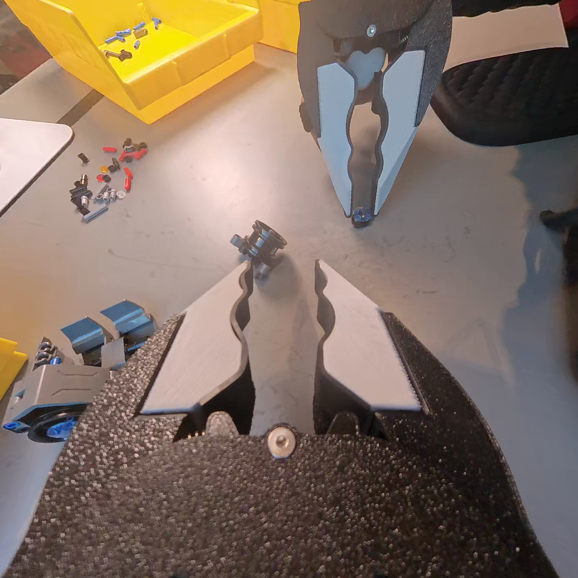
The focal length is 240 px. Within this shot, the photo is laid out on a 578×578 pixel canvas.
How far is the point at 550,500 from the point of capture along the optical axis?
0.129 meters

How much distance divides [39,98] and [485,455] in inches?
23.82

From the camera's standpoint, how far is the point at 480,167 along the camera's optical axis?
0.765 feet

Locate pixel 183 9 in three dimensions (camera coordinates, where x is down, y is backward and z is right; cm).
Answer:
(-43.6, -37.9, -16.4)

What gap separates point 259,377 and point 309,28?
0.756 feet

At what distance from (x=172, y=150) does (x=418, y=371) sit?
1.088 feet

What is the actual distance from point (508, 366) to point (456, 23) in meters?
0.489

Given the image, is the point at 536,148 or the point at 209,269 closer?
the point at 209,269

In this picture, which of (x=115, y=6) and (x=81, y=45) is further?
(x=115, y=6)

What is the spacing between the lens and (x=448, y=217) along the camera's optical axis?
0.212 meters

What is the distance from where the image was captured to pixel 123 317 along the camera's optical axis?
6.93 inches

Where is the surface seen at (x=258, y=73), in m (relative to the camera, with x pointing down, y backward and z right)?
(-0.303, -0.341, -0.043)

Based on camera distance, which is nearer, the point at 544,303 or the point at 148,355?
the point at 148,355

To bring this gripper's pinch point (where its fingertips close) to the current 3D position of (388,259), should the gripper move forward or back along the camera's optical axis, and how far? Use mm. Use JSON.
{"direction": "forward", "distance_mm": 47}

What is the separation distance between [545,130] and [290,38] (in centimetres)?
33.3

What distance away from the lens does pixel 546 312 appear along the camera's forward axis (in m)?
0.171

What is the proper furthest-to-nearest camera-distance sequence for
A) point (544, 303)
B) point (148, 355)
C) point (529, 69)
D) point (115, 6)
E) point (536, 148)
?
point (115, 6)
point (529, 69)
point (536, 148)
point (544, 303)
point (148, 355)

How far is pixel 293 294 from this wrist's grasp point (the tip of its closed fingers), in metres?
0.045

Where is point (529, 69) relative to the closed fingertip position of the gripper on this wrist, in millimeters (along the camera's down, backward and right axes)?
(-219, -105, 256)

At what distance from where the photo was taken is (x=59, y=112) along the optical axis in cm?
33.8

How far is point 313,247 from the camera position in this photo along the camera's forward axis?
21.1 centimetres

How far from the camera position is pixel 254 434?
0.507ft

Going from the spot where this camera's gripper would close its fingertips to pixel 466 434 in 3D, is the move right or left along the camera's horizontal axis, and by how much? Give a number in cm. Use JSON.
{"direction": "right", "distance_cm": 4.2}

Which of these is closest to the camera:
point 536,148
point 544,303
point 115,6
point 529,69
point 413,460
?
point 413,460

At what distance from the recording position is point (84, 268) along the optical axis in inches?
8.69

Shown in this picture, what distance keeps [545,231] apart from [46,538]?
309 mm

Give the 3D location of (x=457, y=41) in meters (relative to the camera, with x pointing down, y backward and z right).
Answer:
(-0.339, -0.332, 0.231)
